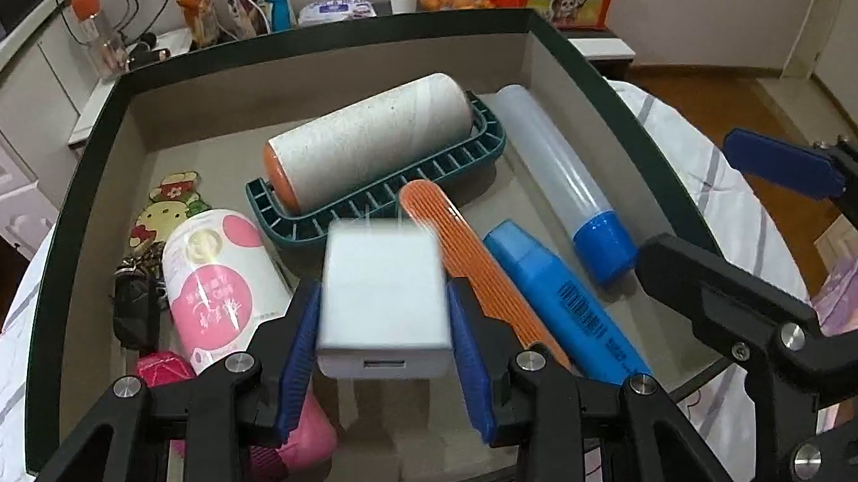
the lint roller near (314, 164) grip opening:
3.7 cm.
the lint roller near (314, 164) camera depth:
16.5 cm.
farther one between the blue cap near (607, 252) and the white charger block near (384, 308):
The blue cap.
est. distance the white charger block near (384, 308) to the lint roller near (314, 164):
8.5 cm.
